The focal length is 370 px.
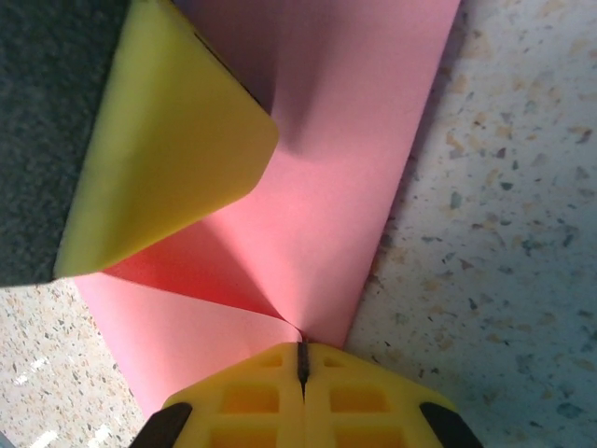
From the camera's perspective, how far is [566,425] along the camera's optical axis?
6.9 centimetres

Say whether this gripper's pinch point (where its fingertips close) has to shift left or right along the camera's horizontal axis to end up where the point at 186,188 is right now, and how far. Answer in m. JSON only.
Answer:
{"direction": "left", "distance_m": 0.018}

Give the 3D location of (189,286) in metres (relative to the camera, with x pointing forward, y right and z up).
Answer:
(0.108, -0.033, -0.017)

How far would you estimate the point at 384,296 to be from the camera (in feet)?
0.265

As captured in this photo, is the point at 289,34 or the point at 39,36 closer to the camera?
the point at 39,36

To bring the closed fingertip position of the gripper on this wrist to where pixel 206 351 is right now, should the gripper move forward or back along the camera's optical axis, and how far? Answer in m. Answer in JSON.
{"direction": "forward", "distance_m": 0.019}

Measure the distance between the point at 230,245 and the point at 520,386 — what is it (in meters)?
0.072

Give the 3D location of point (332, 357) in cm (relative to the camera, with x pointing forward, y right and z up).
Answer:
(8.1, 0.7, -2.9)

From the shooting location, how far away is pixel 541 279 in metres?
0.065

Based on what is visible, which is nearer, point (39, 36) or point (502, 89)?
point (39, 36)

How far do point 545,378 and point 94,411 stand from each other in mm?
170

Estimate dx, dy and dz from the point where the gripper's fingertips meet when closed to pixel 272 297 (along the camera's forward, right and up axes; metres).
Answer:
(0.001, -0.008, 0.017)

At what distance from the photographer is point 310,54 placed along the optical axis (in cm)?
7.5

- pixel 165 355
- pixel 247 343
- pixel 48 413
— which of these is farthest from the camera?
pixel 48 413

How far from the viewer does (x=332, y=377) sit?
0.072 m

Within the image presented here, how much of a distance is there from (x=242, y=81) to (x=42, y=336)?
15.7 cm

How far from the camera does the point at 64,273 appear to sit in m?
0.046

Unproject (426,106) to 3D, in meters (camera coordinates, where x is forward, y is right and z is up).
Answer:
(0.068, 0.024, 0.023)

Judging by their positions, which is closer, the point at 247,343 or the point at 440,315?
the point at 440,315

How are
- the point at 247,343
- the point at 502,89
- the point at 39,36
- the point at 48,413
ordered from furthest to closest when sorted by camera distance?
the point at 48,413 → the point at 247,343 → the point at 502,89 → the point at 39,36

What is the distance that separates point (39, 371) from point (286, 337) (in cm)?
15.2

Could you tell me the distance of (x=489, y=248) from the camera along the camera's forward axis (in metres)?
0.068

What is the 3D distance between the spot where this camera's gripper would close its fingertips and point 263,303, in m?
0.019

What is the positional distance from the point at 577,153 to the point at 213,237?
8.1 centimetres

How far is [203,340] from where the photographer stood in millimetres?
112

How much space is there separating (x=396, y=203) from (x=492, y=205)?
17mm

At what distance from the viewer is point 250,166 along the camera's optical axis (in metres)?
0.070
